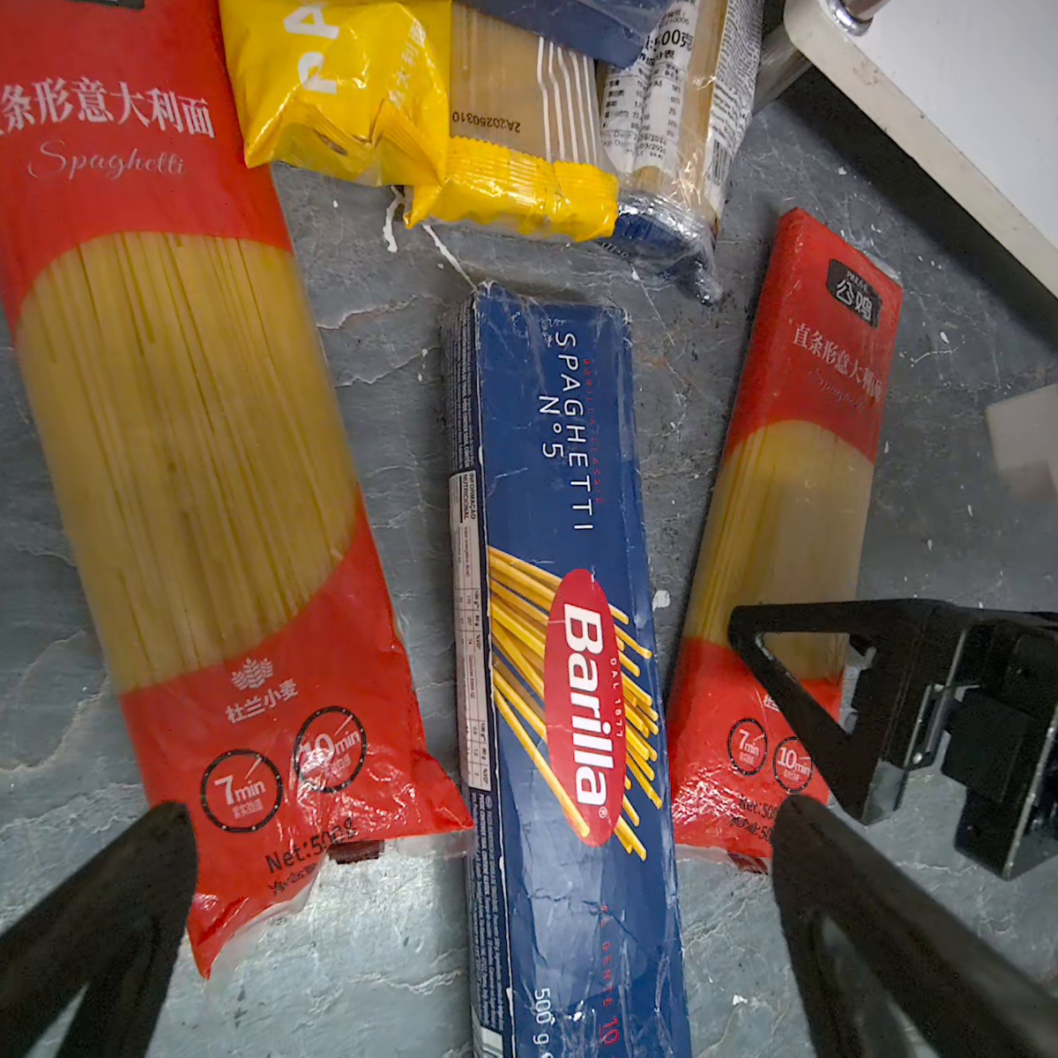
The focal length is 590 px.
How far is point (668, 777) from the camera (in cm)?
23.8
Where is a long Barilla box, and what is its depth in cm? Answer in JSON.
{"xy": [560, 718], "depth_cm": 19.3}
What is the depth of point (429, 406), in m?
0.228
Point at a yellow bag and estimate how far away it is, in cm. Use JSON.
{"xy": [342, 71], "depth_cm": 18.3}
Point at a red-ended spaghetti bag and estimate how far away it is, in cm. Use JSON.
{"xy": [178, 383], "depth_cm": 16.4}
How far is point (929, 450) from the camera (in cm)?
36.1
